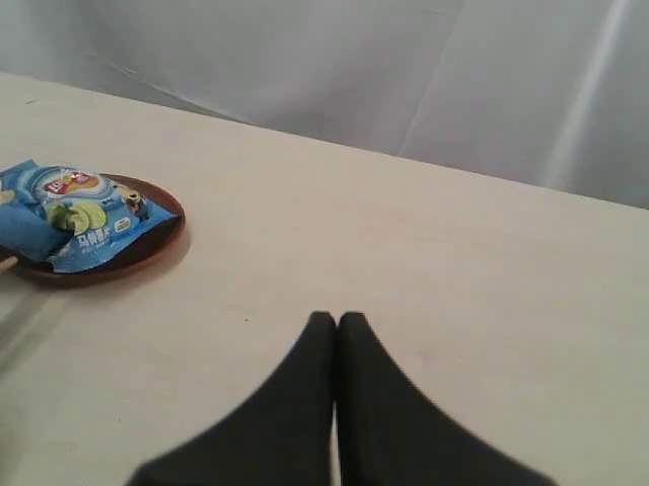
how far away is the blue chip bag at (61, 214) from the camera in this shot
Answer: 13.7 in
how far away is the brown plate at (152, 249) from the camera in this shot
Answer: 15.7 in
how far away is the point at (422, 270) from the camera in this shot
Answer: 18.7 in
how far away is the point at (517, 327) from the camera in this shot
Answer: 17.1 in
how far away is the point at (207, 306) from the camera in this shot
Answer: 15.1 in
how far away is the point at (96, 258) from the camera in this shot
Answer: 13.9 in
